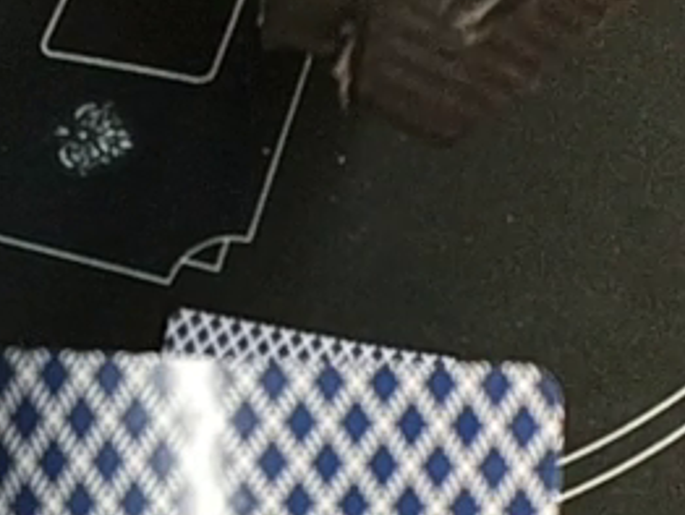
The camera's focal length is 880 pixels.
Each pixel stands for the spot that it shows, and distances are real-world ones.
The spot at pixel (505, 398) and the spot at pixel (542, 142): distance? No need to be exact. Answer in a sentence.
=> They're about 0.15 m apart.
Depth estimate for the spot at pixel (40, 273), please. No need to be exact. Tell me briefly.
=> Around 0.19 m.
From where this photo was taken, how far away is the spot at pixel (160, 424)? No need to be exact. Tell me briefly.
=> Somewhere near 0.06 m.
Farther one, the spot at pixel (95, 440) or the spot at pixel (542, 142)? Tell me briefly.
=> the spot at pixel (542, 142)
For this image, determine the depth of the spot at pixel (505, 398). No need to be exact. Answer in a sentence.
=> Its depth is about 0.07 m.
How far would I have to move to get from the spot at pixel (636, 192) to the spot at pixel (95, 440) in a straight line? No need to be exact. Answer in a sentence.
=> The distance is about 0.17 m.
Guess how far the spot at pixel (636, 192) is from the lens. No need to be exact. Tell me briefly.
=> Looks like 0.20 m.
